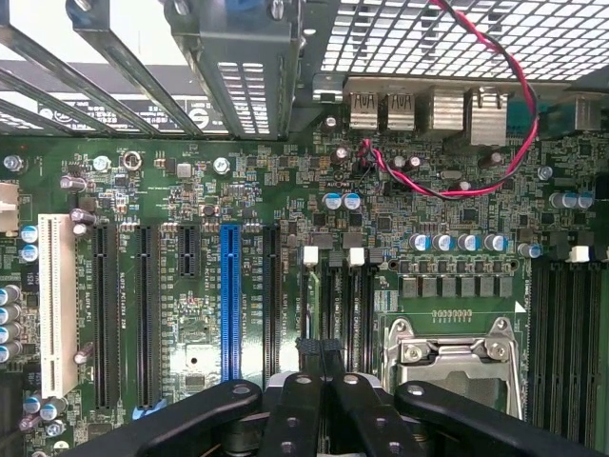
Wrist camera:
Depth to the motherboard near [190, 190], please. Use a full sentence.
From the look of it, the motherboard near [190, 190] is 7.4 inches from the camera.
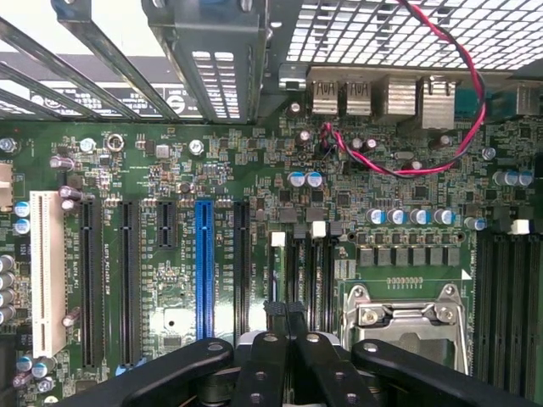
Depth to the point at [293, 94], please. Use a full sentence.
From the look of it, the point at [293, 94] is 7.0 inches from the camera.
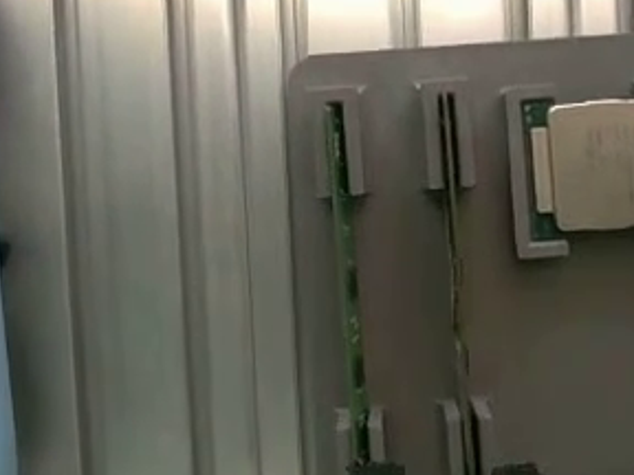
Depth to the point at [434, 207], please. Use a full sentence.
From the look of it, the point at [434, 207] is 11.8 inches from the camera.
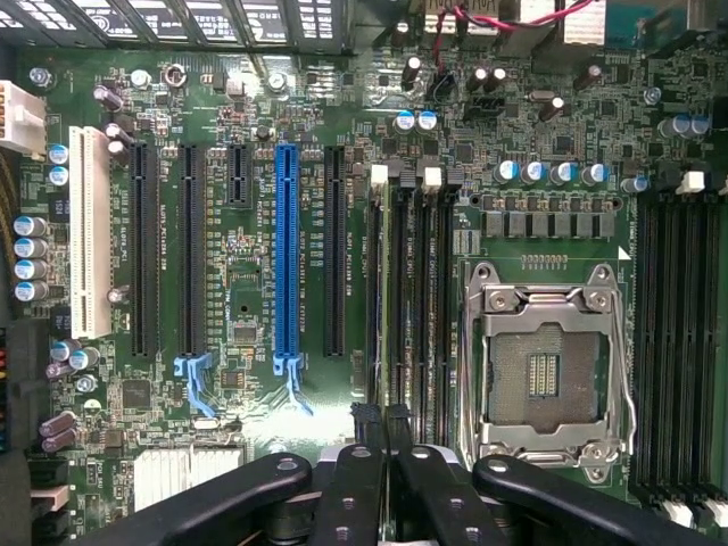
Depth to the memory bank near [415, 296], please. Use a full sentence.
From the look of it, the memory bank near [415, 296] is 7.9 inches from the camera.
